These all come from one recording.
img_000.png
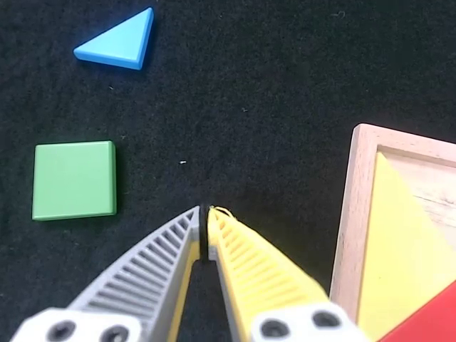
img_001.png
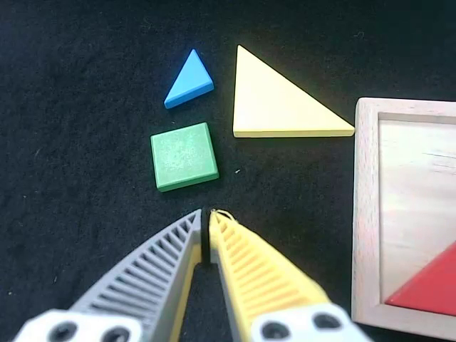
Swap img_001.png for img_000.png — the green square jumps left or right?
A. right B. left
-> B.
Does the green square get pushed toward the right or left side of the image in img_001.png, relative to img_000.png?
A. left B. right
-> B.
